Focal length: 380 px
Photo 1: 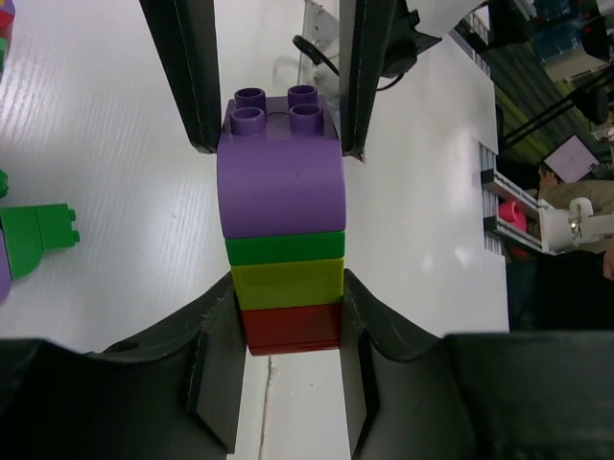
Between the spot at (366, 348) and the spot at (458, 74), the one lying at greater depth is the spot at (458, 74).
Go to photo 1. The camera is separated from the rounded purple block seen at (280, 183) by 9.3 centimeters.
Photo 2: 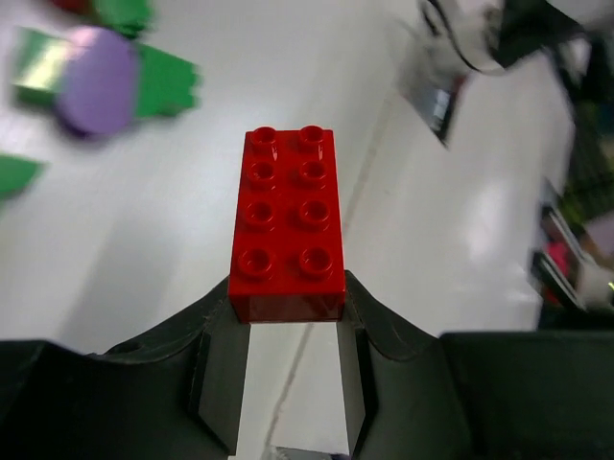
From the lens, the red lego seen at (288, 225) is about 11.2 centimeters away.
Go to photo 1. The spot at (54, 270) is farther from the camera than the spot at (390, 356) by 21.8 centimeters.
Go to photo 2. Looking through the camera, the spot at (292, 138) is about 13.2 centimeters away.
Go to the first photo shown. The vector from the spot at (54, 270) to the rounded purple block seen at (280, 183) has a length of 26.5 centimeters.
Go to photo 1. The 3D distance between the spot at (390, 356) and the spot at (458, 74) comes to 89.4 centimeters.
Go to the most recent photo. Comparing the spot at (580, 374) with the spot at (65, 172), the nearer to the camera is the spot at (580, 374).
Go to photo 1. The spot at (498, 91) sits 338.8 centimeters from the camera.
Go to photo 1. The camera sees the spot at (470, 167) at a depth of 78.2 centimeters.
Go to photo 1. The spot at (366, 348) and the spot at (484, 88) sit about 99.9 centimeters from each other.
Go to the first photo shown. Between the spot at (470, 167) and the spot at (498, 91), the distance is 315.4 centimeters.
